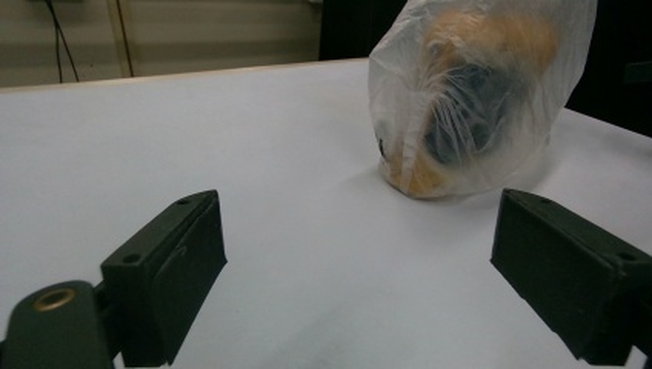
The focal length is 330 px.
### Give me the range from the camera to the spot at pixel <299, 143>. Use cm. Leave out the unit.
33.8

### Give me the range from the camera to the spot at pixel <294, 177>. Use cm. Leave out the unit.
29.0

### Give me the range from the camera to the spot at pixel <359, 328>. Use cm. Leave out the unit.
18.2

### Give me the range from the camera to the spot at pixel <332, 63>. Use cm. Leave out the unit.
57.7

### Give me the range from the camera to the spot at pixel <314, 119>. Use cm. Leave out the unit.
38.9

### Give me the range from the camera to the spot at pixel <514, 186>. Use cm. Leave out the unit.
32.4

